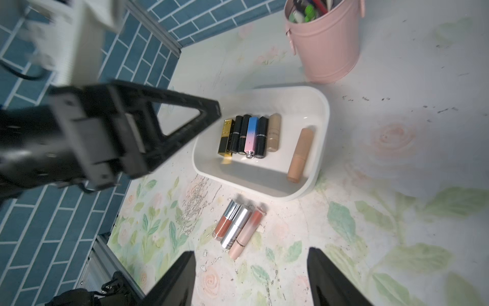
(1) Tell me if the peach lipstick at 300,154 is up or down from the pink pen cup at 325,45 in this photo.
Solution: Down
(2) Which lateral direction in the image, right or left, should the peach lipstick at 300,154 be shifted to align with the gripper?
Solution: Left
(3) Is the claw hovering to the left of the pink pen cup at 325,45? Reply YES or NO.
Solution: YES
